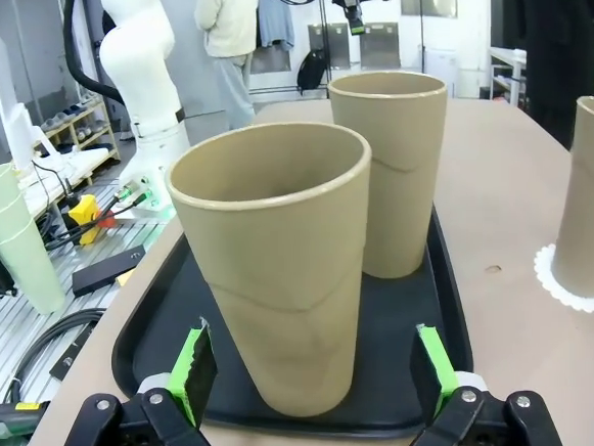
### Give me the range from the camera to the spot at (x=178, y=64).
3805mm.

### Give me the range from the camera to the spot at (x=505, y=343).
236mm.

### Give me the range from the camera to the spot at (x=417, y=375).
123mm.

### Give me the range from the camera to the spot at (x=508, y=92).
2676mm.

### Give me the range from the camera to the spot at (x=289, y=403).
204mm.

### Give me the range from the camera to the spot at (x=48, y=142).
950mm.

### Give an estimate of the distance between the spot at (x=389, y=47) and the spot at (x=508, y=92).
1414mm.

